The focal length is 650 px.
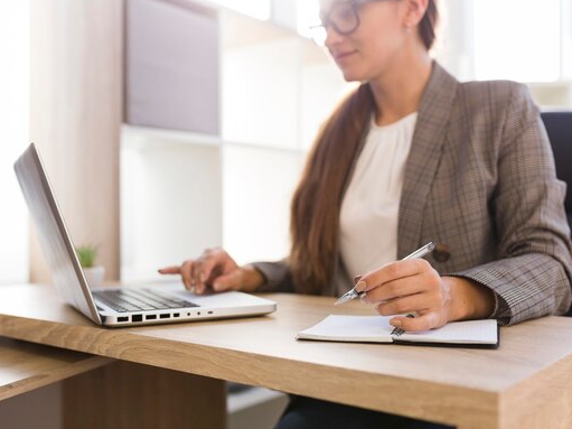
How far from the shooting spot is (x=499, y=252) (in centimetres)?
106

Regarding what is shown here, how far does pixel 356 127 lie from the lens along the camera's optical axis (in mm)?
1352

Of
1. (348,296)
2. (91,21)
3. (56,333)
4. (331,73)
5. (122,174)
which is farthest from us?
(331,73)

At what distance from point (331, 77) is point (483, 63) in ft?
3.23

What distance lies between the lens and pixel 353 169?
1.32 meters

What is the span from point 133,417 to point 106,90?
764mm

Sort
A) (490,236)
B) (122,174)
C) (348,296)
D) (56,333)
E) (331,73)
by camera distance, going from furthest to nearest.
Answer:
(331,73) → (122,174) → (490,236) → (56,333) → (348,296)

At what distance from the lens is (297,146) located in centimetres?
214

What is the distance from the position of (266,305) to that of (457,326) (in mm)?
259

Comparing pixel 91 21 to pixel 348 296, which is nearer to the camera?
pixel 348 296

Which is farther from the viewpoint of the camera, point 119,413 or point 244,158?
point 244,158

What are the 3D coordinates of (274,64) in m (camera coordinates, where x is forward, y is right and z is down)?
(2.12, -0.04, -0.49)

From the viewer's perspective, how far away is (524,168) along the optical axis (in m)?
1.03

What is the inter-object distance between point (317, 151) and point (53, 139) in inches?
25.1

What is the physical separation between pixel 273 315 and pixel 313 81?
168 cm

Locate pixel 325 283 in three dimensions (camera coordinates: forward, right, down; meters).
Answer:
(1.27, 0.08, 0.14)

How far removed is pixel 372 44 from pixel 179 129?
2.13 feet

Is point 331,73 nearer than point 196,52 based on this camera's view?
No

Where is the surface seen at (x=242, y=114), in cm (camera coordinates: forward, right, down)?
(219, -15, -33)

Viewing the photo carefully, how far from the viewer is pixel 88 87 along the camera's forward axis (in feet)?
5.01

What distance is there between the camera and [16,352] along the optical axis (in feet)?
2.93

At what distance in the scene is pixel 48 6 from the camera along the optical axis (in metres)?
1.54

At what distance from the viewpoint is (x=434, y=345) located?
2.06ft
